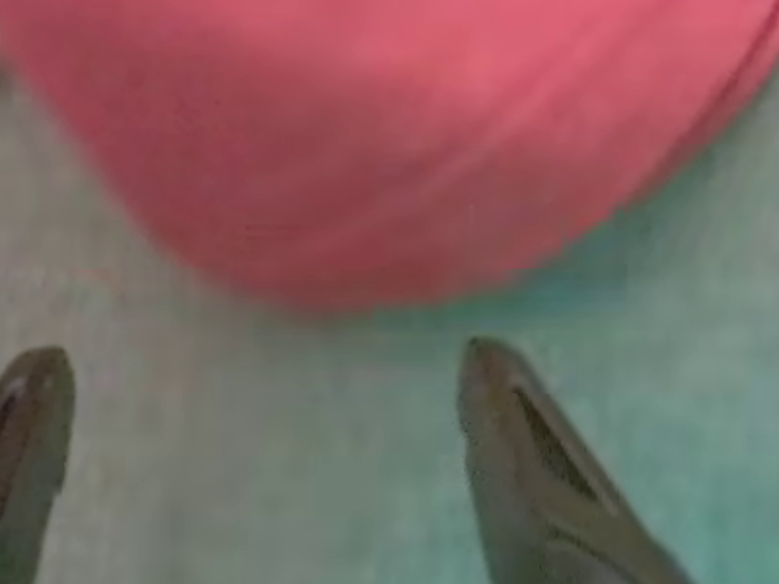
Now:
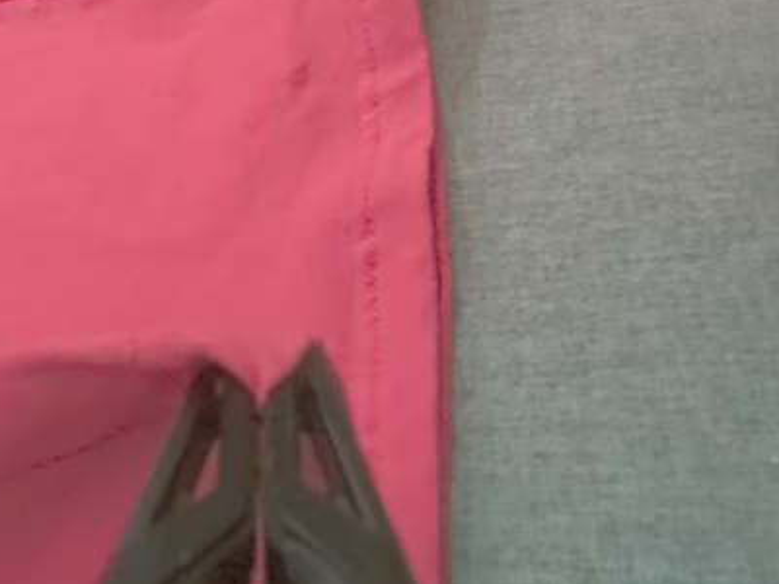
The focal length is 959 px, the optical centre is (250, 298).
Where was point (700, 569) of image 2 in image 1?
out of view
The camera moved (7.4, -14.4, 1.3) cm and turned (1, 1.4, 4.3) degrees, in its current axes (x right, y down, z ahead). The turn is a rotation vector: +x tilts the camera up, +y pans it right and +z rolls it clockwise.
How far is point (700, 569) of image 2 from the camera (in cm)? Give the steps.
Match in image 1: out of view, so can't triangulate
Depth by eye ≈ 14.2 cm
